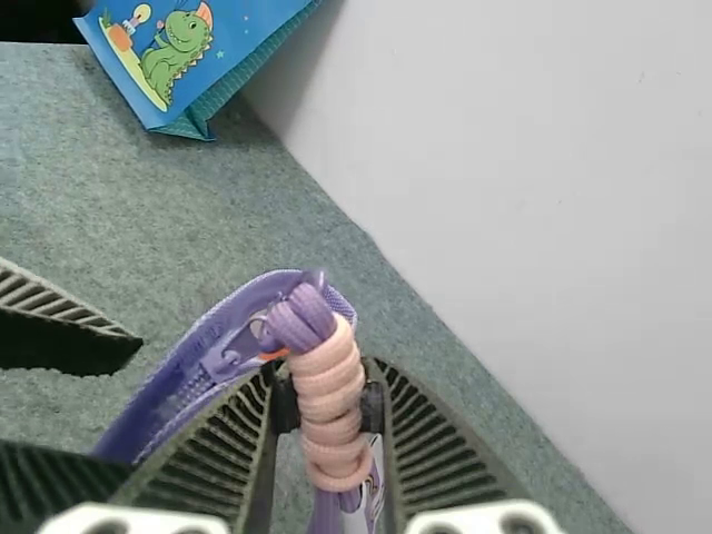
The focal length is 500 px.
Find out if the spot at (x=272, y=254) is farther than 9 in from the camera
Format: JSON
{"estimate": true}
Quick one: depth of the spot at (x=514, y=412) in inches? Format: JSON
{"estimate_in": 20.1}
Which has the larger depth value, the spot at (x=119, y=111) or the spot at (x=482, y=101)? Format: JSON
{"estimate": "spot at (x=119, y=111)"}
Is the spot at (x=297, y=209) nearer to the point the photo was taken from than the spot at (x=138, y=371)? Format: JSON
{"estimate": false}
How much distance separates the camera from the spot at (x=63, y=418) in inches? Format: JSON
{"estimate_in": 12.7}
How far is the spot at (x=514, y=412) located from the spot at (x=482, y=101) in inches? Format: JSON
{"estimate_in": 12.1}
